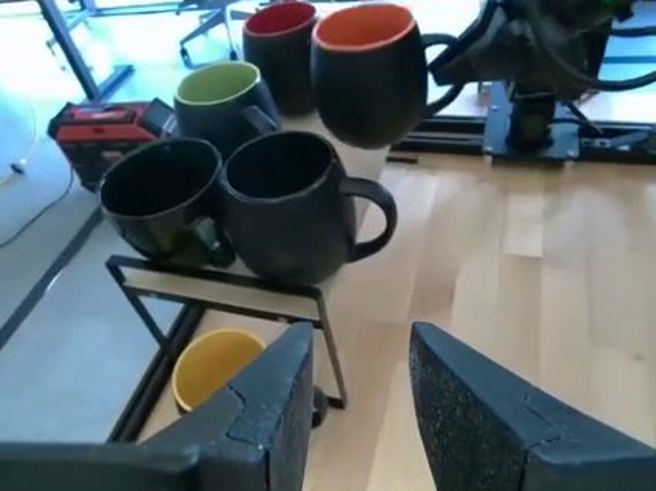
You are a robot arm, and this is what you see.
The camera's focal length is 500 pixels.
How far is the black mug at column 294, row 215 beyond where the jaws currently end, along the gripper axis?
(1) 23.8cm
(2) 3.6cm
(3) 6.8cm
(4) 12.7cm
Answer: 1
how far left-right is the black mug at column 294, row 215 relative to the hand
(1) right by 2.4cm
(2) left by 2.4cm
Answer: 2
